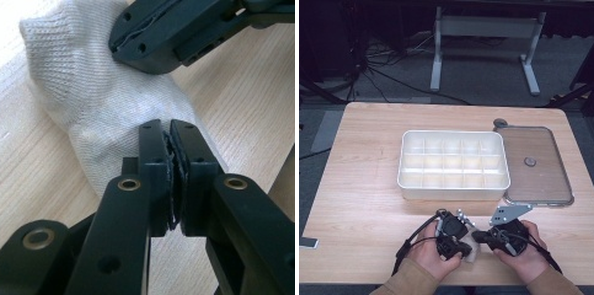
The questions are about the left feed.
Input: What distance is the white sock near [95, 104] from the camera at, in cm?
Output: 9.2 cm
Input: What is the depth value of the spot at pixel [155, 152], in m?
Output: 0.074 m
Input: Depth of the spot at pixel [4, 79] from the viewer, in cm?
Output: 11.5 cm
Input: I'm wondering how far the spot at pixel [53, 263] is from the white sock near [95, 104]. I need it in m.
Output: 0.055 m
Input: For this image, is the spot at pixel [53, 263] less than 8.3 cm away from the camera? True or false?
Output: True
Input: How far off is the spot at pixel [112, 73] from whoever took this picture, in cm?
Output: 9.2 cm
